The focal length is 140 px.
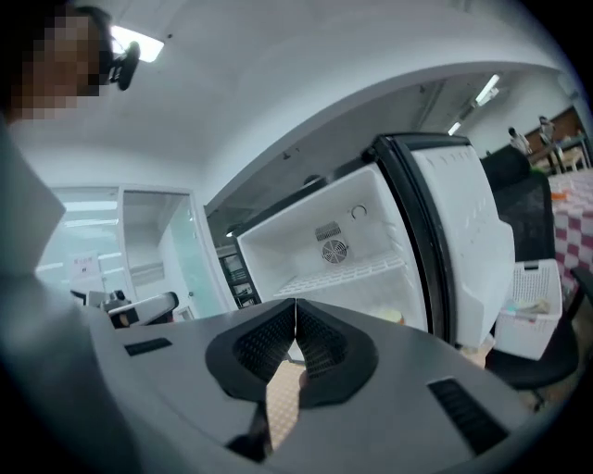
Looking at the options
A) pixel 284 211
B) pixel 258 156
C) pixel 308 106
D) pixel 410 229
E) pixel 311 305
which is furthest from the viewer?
pixel 258 156

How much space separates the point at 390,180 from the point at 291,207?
189 mm

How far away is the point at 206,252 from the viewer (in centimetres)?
162.7

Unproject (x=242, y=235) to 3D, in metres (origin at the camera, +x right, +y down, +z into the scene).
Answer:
(-0.149, 0.004, 0.363)

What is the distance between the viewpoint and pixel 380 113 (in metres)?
2.025

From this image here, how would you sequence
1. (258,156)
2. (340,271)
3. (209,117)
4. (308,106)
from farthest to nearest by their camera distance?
(209,117) → (258,156) → (308,106) → (340,271)

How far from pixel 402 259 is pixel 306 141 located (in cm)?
306.2

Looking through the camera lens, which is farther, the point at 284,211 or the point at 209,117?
the point at 209,117

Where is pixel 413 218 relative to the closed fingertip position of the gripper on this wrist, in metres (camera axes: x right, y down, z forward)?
(0.175, -0.076, 0.062)

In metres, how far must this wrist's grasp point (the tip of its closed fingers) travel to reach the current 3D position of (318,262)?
0.407

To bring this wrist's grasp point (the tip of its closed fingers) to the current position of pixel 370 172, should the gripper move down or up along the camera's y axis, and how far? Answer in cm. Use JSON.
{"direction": "up", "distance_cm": 15.9}

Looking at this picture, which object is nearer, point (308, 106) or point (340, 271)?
point (340, 271)

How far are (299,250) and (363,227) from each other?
244mm

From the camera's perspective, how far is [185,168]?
1.665 meters

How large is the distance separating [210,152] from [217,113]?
648mm

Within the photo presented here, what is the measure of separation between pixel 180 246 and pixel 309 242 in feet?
7.170

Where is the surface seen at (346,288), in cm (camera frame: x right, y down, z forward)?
(17.8, 19.6, 47.2)

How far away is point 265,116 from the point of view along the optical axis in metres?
1.266

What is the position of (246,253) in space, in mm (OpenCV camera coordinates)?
(-146, 54, 382)

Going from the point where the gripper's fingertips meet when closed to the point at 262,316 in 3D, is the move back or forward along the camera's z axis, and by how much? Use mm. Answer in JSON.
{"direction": "back", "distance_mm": 29}

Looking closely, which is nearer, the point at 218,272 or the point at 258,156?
the point at 258,156

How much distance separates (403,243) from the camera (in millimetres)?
208

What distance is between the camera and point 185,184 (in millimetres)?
1628

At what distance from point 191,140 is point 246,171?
1.528 m

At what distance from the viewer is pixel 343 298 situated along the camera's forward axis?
1.579 feet

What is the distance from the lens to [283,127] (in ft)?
3.784

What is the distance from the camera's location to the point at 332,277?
0.360 meters
